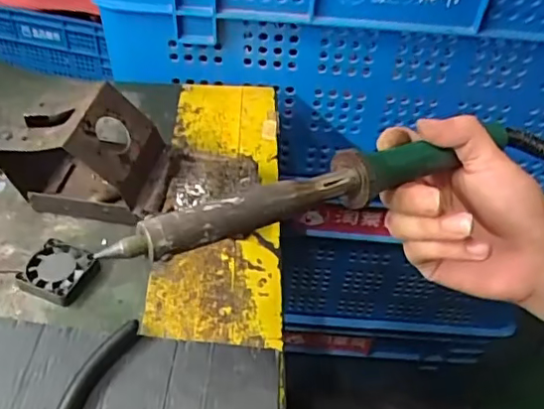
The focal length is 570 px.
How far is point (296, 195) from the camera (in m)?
0.303
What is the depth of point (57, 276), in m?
0.379
